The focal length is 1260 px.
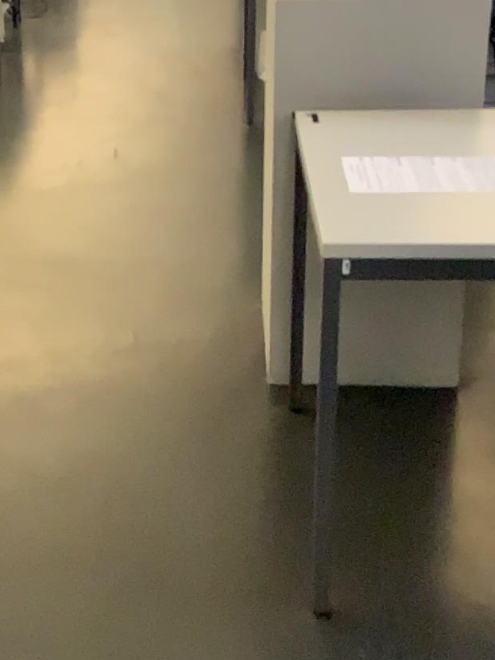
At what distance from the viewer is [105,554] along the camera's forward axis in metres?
2.52

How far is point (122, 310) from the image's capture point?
3597 mm

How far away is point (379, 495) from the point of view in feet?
8.98

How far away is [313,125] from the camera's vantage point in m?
2.65

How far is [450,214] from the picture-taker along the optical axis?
2.19 m

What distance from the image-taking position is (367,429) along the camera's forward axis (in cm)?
300

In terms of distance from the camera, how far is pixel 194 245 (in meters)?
4.06

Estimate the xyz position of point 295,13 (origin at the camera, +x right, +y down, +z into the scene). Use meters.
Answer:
(0.11, -0.71, 2.81)

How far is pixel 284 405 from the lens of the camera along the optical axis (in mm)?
3018

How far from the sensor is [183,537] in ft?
8.49
